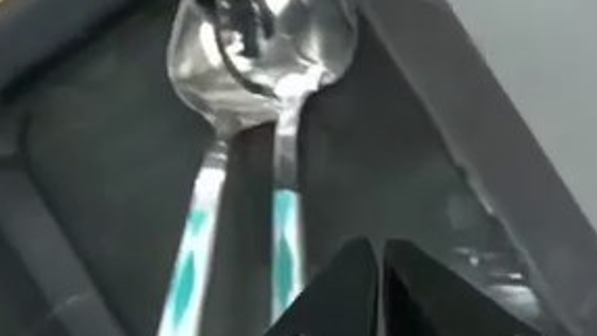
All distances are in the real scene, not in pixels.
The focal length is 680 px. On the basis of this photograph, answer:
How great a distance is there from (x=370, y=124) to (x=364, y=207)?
0.084ft

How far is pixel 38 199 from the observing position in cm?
22.3

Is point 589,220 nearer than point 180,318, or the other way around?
point 180,318

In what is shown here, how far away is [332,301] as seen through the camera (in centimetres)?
8.1

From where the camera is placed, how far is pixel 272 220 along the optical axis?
205mm

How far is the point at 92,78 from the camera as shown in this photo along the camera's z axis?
0.219 m

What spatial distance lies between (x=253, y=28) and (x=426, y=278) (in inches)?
4.40

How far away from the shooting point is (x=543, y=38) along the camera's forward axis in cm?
20.1

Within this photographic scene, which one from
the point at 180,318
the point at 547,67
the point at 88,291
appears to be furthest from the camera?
the point at 88,291

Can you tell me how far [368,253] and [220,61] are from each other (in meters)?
0.106

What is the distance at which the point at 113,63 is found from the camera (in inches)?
8.55

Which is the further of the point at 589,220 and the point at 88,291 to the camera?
the point at 88,291

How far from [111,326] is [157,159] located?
5.6 centimetres

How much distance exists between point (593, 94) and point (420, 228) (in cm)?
6.6

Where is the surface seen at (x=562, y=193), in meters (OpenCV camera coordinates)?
(0.080, 0.007, 0.202)

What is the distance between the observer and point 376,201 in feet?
0.675

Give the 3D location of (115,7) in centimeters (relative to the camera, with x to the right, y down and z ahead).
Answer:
(-5.5, -4.9, 20.6)

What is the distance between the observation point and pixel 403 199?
8.07 inches

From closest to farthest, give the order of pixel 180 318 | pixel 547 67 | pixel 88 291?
pixel 180 318 < pixel 547 67 < pixel 88 291

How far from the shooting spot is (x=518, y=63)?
0.663 feet

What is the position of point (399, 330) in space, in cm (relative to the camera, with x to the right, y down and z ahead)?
(1.3, 2.1, 8.8)

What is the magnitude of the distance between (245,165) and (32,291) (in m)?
0.082

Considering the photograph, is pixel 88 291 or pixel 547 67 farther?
pixel 88 291
